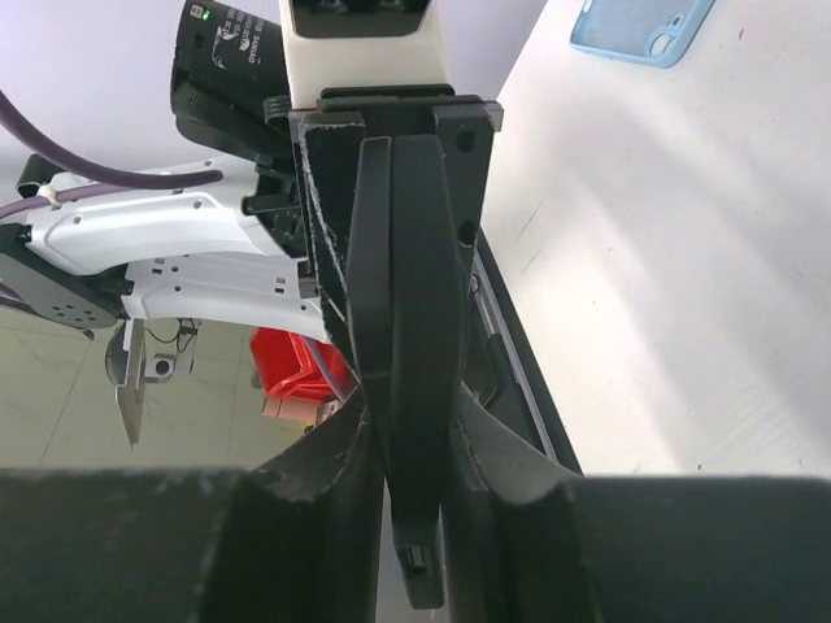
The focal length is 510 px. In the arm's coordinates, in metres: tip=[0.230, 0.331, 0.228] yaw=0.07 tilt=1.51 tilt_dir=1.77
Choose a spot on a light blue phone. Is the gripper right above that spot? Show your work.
Light blue phone: pixel (636, 31)
Where the gripper would land: right of the image
Offset right in the image ≈ -0.007 m
Offset up in the image ≈ 0.351 m
Image right, in the arm's axes = (cos(yaw), sin(yaw)) = (cos(0.07), sin(0.07)) = (0.998, 0.070)
Image up, in the arm's axes = (-sin(yaw), cos(yaw)) = (-0.070, 0.998)
Move = offset right × image right + offset up × image up = -0.007 × (0.998, 0.070) + 0.351 × (-0.070, 0.998) = (-0.032, 0.350) m
New position = tip + move = (0.230, 0.331) + (-0.032, 0.350) = (0.198, 0.681) m
Distance to move = √((-0.032)² + 0.350²) = 0.351 m
Lined up (within 0.02 m)? 0.351 ≥ 0.02, so no
